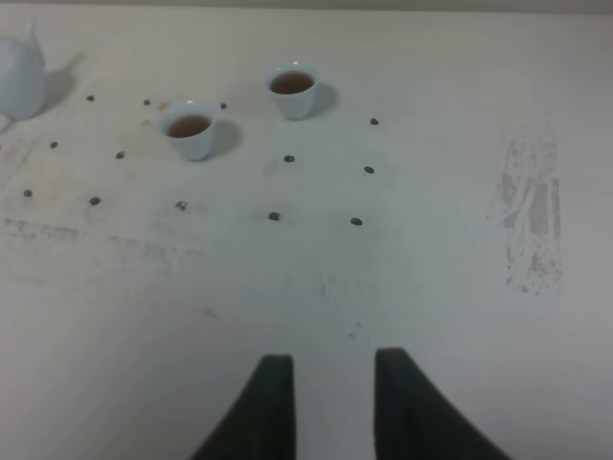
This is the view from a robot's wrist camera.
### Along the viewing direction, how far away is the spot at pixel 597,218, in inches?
Close to 18.8 inches.

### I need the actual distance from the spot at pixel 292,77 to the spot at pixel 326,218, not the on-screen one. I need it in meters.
About 0.172 meters.

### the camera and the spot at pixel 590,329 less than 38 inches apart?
Yes

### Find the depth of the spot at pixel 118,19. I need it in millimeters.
759 millimeters, roughly.

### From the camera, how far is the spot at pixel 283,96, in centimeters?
Around 56.1 centimeters.

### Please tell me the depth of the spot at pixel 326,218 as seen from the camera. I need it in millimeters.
That's 502 millimeters.

